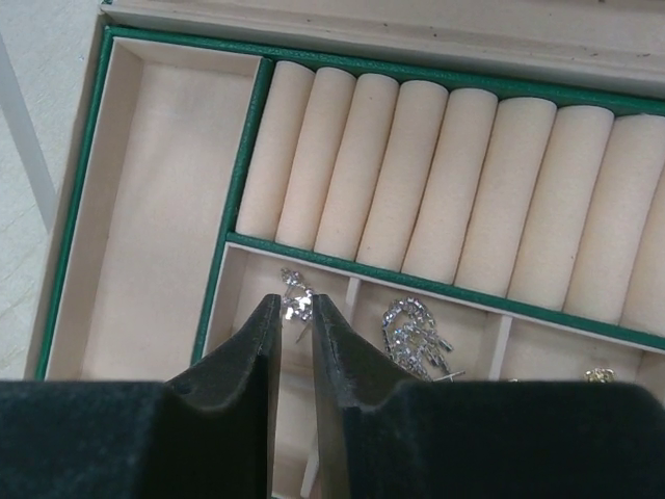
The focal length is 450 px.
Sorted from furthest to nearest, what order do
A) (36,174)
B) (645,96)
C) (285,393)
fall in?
(36,174)
(285,393)
(645,96)

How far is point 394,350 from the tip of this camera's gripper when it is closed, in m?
0.040

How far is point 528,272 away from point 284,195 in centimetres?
8.3

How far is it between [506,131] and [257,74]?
85 mm

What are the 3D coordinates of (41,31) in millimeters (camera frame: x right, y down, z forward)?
(-163, -121, 240)

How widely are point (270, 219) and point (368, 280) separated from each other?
4.0cm

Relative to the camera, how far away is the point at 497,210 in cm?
14.5

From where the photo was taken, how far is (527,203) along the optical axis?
144 millimetres

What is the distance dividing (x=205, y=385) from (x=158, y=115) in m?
0.142

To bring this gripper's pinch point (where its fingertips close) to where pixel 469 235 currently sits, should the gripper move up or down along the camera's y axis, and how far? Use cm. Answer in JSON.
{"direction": "up", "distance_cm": 2.2}

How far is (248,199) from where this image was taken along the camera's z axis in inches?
6.20

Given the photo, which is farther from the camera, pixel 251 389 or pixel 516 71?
pixel 516 71

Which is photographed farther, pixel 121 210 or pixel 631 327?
pixel 121 210

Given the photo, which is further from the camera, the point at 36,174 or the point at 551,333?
the point at 36,174

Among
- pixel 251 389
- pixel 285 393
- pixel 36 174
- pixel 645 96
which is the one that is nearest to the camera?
pixel 251 389

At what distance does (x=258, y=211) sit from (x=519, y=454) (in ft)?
0.441

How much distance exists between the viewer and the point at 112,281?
7.25 inches

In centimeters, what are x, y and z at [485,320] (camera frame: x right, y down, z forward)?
(5.1, 2.4, 15.5)

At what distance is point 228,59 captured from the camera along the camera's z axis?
0.534 feet

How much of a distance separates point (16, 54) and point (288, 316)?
225 mm

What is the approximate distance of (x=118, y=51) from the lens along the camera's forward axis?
16.8 centimetres

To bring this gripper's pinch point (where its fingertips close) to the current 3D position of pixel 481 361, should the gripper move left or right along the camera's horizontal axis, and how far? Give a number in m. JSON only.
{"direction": "right", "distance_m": 0.062}

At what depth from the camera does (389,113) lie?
15.2 cm

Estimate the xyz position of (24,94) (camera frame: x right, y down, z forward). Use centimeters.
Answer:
(-17.4, -8.8, 24.2)

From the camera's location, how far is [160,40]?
163 mm

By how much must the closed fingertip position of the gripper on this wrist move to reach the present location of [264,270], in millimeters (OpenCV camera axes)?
(-13, -10, 19)

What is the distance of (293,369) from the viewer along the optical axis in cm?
16.7
